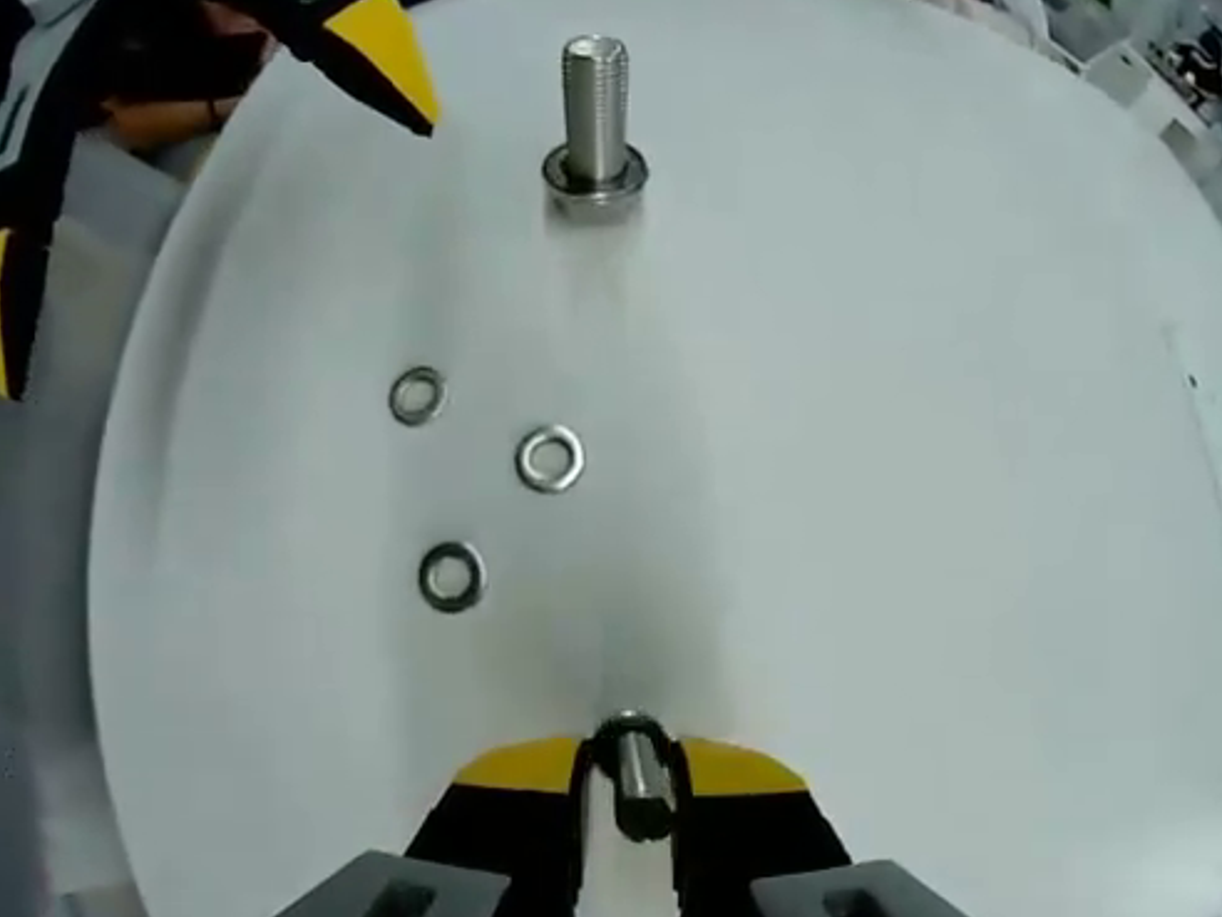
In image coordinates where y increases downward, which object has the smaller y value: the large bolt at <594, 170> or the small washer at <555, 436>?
the large bolt
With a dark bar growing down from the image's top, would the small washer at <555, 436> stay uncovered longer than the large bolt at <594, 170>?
yes
